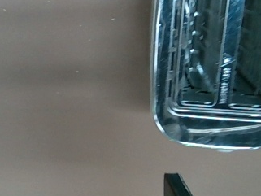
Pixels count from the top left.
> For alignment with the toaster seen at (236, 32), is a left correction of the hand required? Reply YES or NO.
NO
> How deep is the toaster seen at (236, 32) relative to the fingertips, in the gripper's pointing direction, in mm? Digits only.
163
